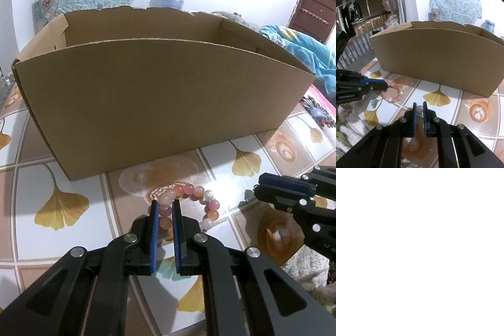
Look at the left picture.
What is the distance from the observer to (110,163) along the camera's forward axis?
0.14m

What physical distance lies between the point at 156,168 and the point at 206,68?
0.327ft

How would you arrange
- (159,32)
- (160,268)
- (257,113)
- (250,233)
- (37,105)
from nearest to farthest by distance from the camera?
(37,105), (160,268), (250,233), (257,113), (159,32)

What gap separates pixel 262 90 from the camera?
126mm

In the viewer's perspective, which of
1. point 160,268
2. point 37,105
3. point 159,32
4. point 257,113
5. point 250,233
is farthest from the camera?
point 159,32

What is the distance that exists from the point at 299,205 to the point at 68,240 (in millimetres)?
186

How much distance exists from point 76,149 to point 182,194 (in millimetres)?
95

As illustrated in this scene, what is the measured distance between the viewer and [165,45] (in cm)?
6.6

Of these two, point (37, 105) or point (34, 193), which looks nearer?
point (37, 105)

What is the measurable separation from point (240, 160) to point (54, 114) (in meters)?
0.18

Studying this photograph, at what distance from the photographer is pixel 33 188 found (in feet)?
0.40

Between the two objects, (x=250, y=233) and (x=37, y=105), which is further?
(x=250, y=233)

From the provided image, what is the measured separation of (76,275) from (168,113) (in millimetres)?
107

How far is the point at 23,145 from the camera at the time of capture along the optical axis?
0.464 feet

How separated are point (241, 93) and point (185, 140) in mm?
66

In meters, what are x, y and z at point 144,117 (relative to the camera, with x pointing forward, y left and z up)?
(0.107, 0.015, 0.033)

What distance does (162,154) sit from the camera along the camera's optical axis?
0.527 feet

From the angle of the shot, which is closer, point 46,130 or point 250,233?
point 46,130

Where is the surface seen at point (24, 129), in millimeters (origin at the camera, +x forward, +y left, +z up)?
(153, 177, 46)

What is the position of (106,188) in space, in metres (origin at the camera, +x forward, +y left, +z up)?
(0.141, 0.053, -0.018)

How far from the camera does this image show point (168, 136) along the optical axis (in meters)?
0.14

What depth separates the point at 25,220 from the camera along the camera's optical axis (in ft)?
0.35

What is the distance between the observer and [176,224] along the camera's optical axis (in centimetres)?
9.3
